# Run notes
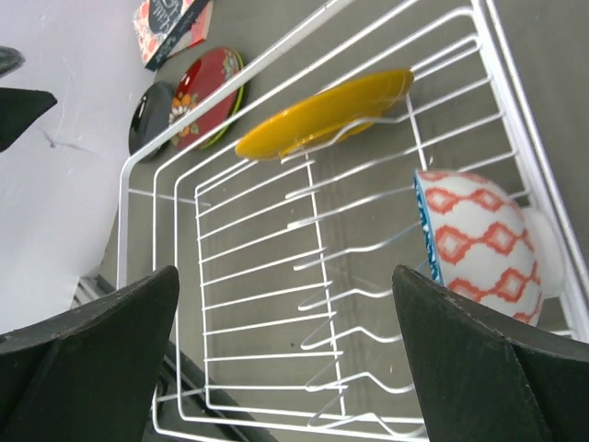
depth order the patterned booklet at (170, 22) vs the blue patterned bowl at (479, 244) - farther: The patterned booklet.
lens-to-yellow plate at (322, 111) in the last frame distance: 235 mm.
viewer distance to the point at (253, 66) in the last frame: 306 mm.
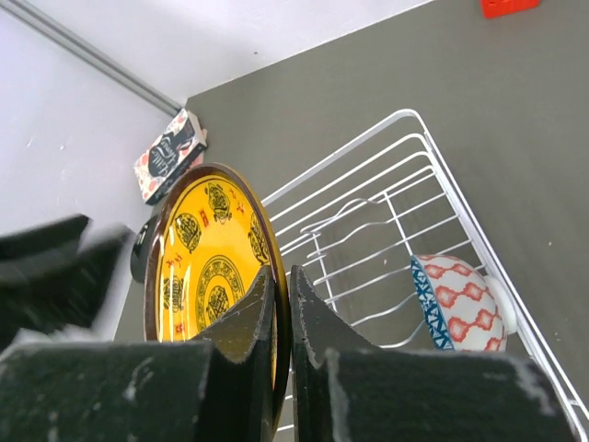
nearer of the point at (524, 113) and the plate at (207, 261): The plate at (207, 261).
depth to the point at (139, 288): 756 mm.
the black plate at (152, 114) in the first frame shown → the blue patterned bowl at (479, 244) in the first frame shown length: 625 mm.
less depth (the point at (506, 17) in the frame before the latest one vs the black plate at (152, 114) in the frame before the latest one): The point at (506, 17) in the frame before the latest one.
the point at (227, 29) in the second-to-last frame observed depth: 550 mm.
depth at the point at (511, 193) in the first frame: 261 mm.
